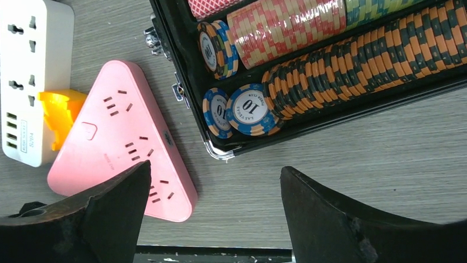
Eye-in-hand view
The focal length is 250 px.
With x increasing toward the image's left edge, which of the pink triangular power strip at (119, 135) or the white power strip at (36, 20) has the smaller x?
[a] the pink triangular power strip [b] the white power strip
[a] the pink triangular power strip

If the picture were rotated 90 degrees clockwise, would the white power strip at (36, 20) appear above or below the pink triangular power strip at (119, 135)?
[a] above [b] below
[a] above

